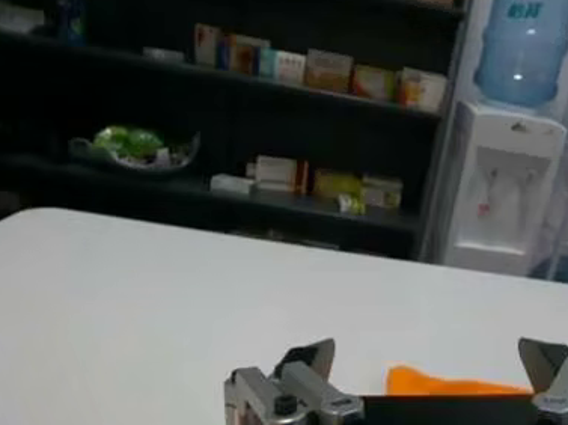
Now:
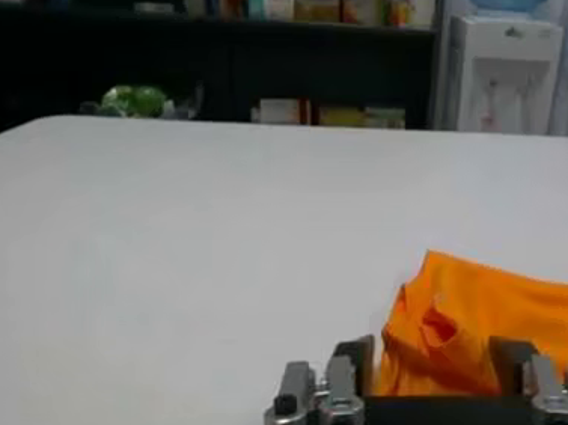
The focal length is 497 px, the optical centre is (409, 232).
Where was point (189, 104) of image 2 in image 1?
[184, 152]
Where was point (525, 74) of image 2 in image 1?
[526, 168]
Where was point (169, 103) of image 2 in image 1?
[164, 150]
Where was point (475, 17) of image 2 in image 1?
[482, 106]
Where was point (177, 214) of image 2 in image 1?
[157, 394]
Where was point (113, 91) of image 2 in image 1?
[107, 131]
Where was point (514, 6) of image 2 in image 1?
[522, 101]
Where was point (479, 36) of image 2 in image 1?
[485, 127]
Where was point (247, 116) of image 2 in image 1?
[243, 171]
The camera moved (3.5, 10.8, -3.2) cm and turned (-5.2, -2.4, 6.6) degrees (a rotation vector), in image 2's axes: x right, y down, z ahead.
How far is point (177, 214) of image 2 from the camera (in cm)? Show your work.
Match in image 1: (157, 394)
Lens distortion: small
Without the rotation = (157, 394) rotated by (5.2, 2.4, -6.6) degrees = (206, 368)
Parallax in y = 368 − 214 = 154 px
Pixels from centre = 368 − 232 = 136 px
Depth = (focal length × move down − pixels from centre × move ahead) ÷ parallax = (497 × 10.8 − 136 × (-3.2)) ÷ 154 = (5367.6 − (-435.2)) ÷ 154 = 5802.8 ÷ 154 = 37.7 cm
